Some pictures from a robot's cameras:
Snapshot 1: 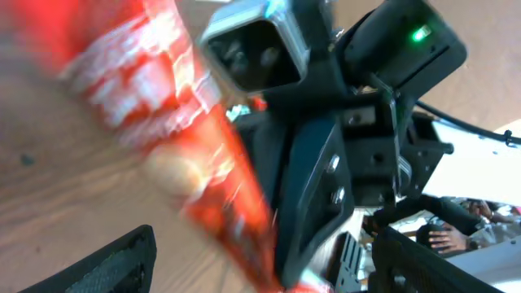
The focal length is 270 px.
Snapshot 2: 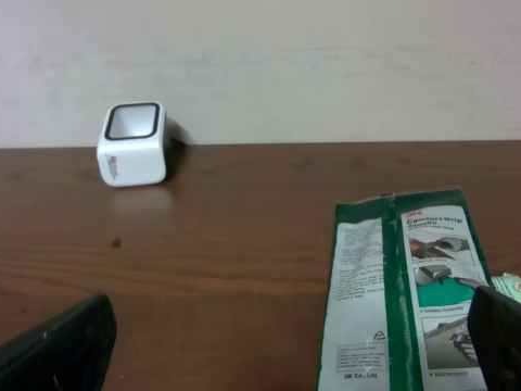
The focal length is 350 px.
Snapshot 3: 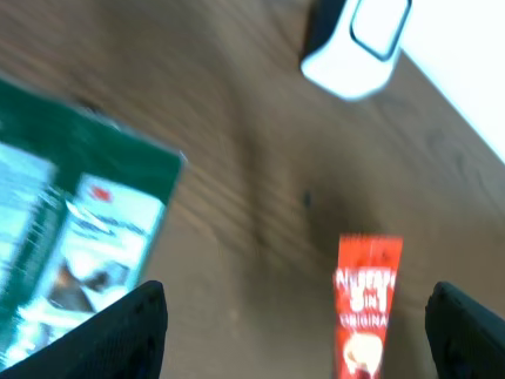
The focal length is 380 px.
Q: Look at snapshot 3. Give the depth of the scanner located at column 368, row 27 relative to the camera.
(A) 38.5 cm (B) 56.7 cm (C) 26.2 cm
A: A
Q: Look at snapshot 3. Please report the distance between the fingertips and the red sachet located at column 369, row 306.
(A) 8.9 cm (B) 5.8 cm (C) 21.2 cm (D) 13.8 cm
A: A
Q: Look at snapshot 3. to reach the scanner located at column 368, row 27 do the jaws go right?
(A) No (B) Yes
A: B
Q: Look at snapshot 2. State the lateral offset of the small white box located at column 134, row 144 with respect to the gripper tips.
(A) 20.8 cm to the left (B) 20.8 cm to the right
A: A
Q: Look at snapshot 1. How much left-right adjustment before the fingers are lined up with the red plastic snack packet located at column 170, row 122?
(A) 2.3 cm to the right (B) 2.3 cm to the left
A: B
